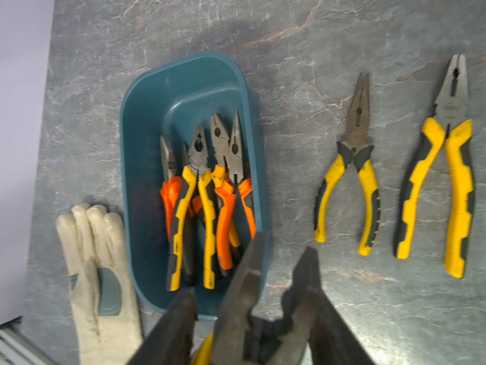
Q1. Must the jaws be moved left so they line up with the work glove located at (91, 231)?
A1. yes

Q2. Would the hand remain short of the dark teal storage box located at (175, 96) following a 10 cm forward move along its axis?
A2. yes

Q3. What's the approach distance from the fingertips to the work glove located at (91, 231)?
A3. approx. 23.3 cm

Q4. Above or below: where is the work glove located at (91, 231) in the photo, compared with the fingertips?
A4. above

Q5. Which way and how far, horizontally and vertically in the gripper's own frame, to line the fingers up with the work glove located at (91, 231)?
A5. left 24.4 cm / down 16.8 cm

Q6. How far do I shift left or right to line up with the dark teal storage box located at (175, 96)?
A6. left 9.7 cm

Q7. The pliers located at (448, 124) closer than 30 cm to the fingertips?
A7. yes

